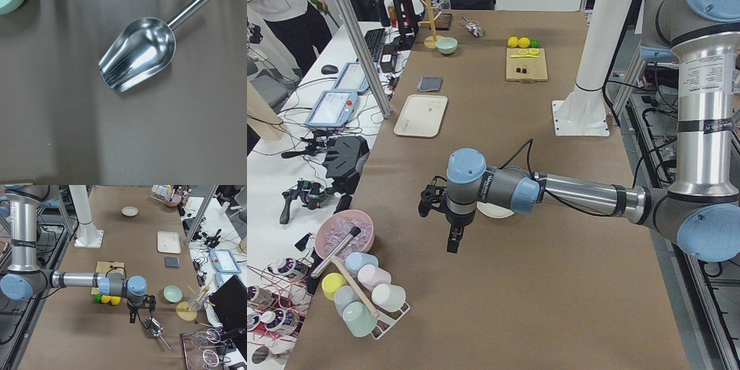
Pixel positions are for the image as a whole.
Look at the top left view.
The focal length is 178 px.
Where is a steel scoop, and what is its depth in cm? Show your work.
Location: (137, 53)
Opposite edges: (135, 20), (172, 57)
Span in pixels = √((172 − 135)² + (57 − 20)²) = 52 px
Real span ≈ 9.1 cm
Depth = focal length × real span / span in pixels = 178 × 9.1 / 52 = 31.1 cm
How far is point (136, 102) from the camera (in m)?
0.351
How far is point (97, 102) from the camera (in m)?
0.351
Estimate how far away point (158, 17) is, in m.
0.350
